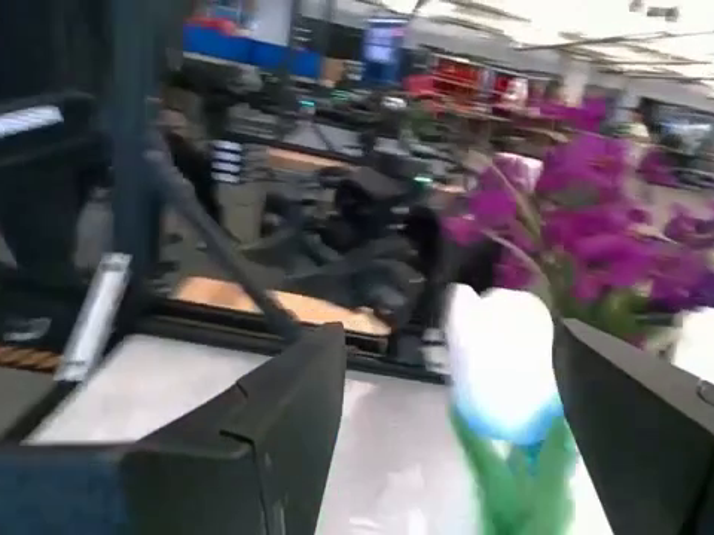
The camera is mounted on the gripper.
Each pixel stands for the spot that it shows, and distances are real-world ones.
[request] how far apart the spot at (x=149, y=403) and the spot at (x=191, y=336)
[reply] Roughly 13.1 centimetres in a straight line.
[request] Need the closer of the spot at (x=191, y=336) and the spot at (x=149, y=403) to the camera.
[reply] The spot at (x=149, y=403) is nearer.
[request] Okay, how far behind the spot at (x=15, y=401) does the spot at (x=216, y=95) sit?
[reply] 158.6 centimetres.
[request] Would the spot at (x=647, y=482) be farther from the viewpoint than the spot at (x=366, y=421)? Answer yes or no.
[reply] no
